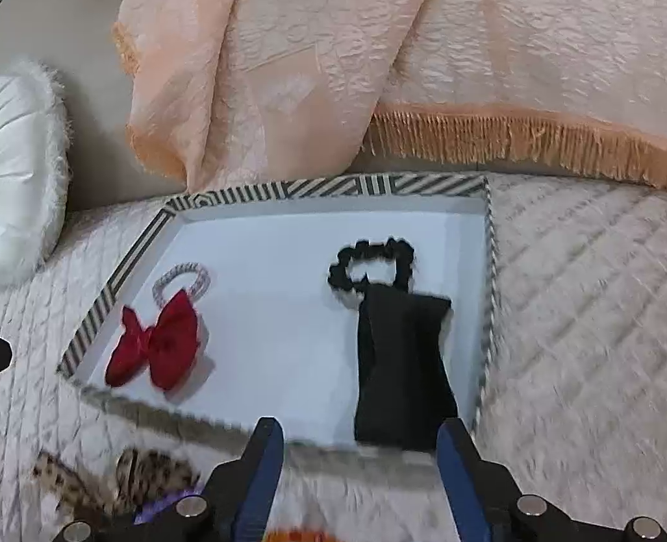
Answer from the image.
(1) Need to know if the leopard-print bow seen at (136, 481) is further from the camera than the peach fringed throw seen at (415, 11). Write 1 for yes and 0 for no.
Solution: 0
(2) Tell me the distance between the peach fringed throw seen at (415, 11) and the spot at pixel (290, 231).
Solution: 22.9 centimeters
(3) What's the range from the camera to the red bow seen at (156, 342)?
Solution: 28.7 centimeters
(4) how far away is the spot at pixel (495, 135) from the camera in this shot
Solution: 33.0 centimeters
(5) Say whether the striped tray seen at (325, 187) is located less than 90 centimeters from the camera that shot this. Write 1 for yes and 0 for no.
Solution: 1
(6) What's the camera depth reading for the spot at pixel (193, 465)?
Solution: 23.0 centimeters
